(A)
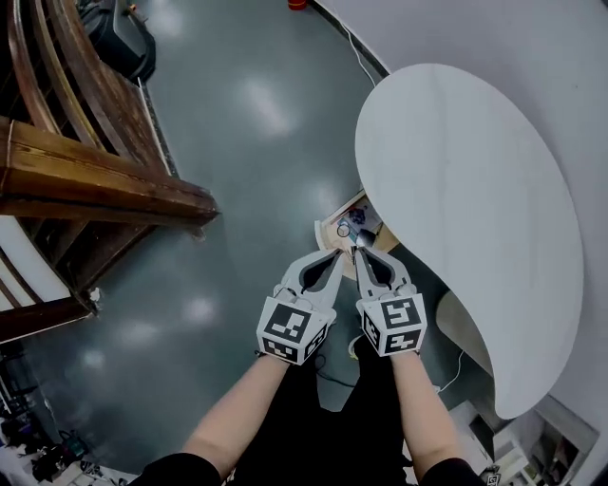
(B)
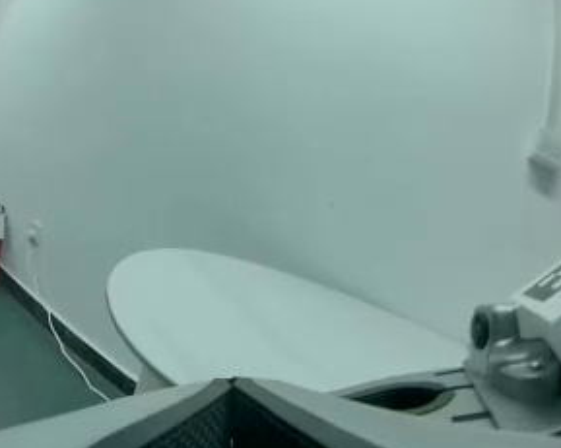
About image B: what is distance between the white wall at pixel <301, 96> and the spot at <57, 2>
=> 1679 mm
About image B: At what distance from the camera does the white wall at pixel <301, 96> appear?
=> 865 mm
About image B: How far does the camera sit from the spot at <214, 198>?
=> 930 mm
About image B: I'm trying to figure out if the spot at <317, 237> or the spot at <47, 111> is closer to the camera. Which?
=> the spot at <317, 237>
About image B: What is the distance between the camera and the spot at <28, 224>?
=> 1174 mm
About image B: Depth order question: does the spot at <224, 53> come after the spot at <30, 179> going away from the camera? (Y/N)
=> N
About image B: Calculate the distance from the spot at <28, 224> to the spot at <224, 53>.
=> 1271 mm
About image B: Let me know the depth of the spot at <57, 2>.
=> 1201 mm
